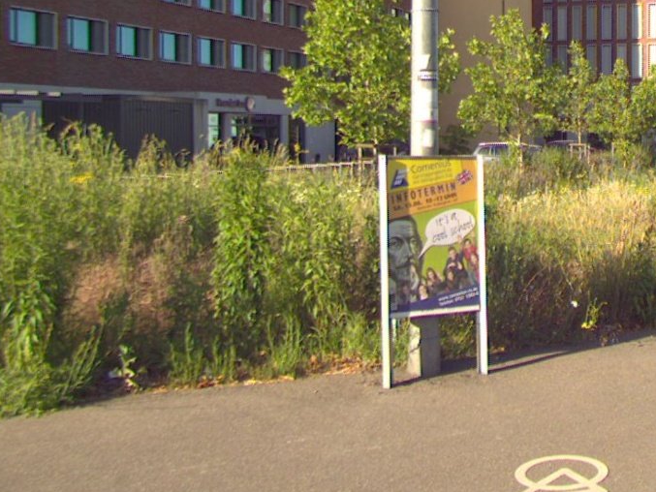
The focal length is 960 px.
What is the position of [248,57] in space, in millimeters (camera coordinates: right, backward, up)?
(-4596, -57770, 10698)

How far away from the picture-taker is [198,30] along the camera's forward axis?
2093 inches

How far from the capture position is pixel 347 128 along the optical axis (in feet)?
64.3

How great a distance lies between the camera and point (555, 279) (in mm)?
7398

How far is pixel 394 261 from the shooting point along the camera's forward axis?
5513mm

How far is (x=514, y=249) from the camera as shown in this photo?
7.64m

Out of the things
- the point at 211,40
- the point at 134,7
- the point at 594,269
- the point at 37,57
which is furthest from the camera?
the point at 211,40

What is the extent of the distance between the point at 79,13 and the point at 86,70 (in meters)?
2.47

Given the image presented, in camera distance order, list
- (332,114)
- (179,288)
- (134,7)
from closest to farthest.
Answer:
(179,288) < (332,114) < (134,7)

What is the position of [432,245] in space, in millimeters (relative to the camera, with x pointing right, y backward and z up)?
(606, -5567, -1)

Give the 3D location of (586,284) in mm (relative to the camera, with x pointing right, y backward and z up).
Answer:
(1959, -7165, -293)

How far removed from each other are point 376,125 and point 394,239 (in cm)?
1437

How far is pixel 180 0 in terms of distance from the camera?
51.5 m

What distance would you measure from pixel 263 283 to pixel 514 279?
1833 mm

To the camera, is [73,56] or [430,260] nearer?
[430,260]

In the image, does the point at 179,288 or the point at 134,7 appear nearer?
the point at 179,288

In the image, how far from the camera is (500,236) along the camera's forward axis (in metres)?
7.89

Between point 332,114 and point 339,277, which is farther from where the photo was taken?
point 332,114

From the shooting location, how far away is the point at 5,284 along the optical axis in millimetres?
5326

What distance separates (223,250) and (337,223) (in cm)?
73

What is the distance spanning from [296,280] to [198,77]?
48.3 meters

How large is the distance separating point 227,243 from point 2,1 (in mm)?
37883

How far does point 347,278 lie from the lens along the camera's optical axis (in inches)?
255
